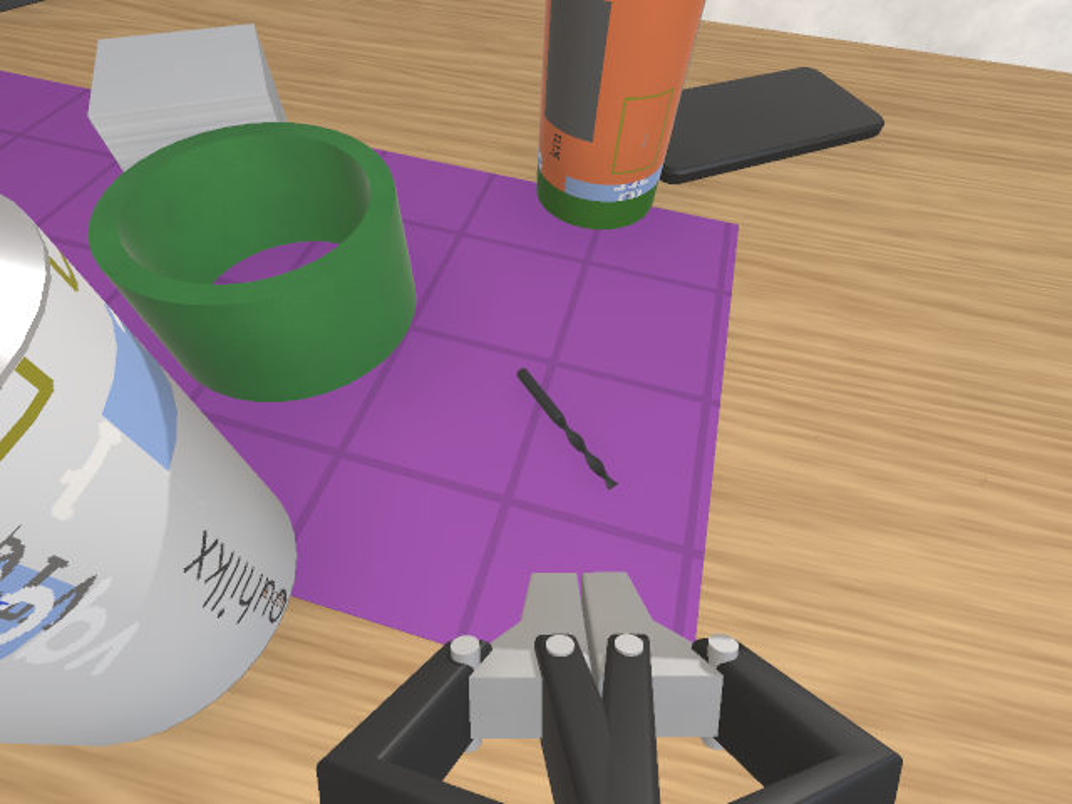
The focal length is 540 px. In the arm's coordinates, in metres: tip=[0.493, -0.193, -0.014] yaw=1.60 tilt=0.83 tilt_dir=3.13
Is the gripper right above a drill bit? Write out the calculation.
Drill bit: pixel (561, 422)
Going straight down, the gripper lands at: (561, 636)
Gap right in the picture ≈ 0.003 m
Gap up in the picture ≈ 0.067 m
Picture right, in the arm's axes = (cos(yaw), sin(yaw)) = (cos(1.60), sin(1.60)) = (-0.029, 1.000)
Picture up, in the arm's axes = (-sin(yaw), cos(yaw)) = (-1.000, -0.029)
Move = gap right × picture right + gap up × picture up = 0.003 × (-0.029, 1.000) + 0.067 × (-1.000, -0.029) = (-0.067, 0.001) m
New position = tip + move = (0.493, -0.193) + (-0.067, 0.001) = (0.426, -0.192) m
Distance to move = √((-0.067)² + 0.001²) = 0.067 m
Lined up (within 0.02 m)? 0.067 ≥ 0.02, so no
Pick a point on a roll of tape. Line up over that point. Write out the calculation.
Roll of tape: pixel (242, 216)
Going straight down, the gripper lands at: (561, 636)
Gap right in the picture ≈ -0.123 m
Gap up in the picture ≈ 0.152 m
Picture right, in the arm's axes = (cos(yaw), sin(yaw)) = (cos(1.60), sin(1.60)) = (-0.029, 1.000)
Picture up, in the arm's axes = (-sin(yaw), cos(yaw)) = (-1.000, -0.029)
Move = gap right × picture right + gap up × picture up = -0.123 × (-0.029, 1.000) + 0.152 × (-1.000, -0.029) = (-0.148, -0.127) m
New position = tip + move = (0.493, -0.193) + (-0.148, -0.127) = (0.345, -0.320) m
Distance to move = √((-0.148)² + (-0.127)²) = 0.195 m
Lined up to begin with (within 0.02 m)? 0.195 ≥ 0.02, so no
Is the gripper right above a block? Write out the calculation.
Block: pixel (178, 87)
Going straight down, the gripper lands at: (561, 636)
Gap right in the picture ≈ -0.134 m
Gap up in the picture ≈ 0.172 m
Picture right, in the arm's axes = (cos(yaw), sin(yaw)) = (cos(1.60), sin(1.60)) = (-0.029, 1.000)
Picture up, in the arm's axes = (-sin(yaw), cos(yaw)) = (-1.000, -0.029)
Move = gap right × picture right + gap up × picture up = -0.134 × (-0.029, 1.000) + 0.172 × (-1.000, -0.029) = (-0.168, -0.139) m
New position = tip + move = (0.493, -0.193) + (-0.168, -0.139) = (0.325, -0.332) m
Distance to move = √((-0.168)² + (-0.139)²) = 0.218 m
Lined up (within 0.02 m)? 0.218 ≥ 0.02, so no
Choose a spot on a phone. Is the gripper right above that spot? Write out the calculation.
Phone: pixel (762, 123)
Going straight down, the gripper lands at: (561, 636)
Gap right in the picture ≈ 0.119 m
Gap up in the picture ≈ 0.256 m
Picture right, in the arm's axes = (cos(yaw), sin(yaw)) = (cos(1.60), sin(1.60)) = (-0.029, 1.000)
Picture up, in the arm's axes = (-sin(yaw), cos(yaw)) = (-1.000, -0.029)
Move = gap right × picture right + gap up × picture up = 0.119 × (-0.029, 1.000) + 0.256 × (-1.000, -0.029) = (-0.259, 0.112) m
New position = tip + move = (0.493, -0.193) + (-0.259, 0.112) = (0.234, -0.081) m
Distance to move = √((-0.259)² + 0.112²) = 0.282 m
Lined up (within 0.02 m)? 0.282 ≥ 0.02, so no
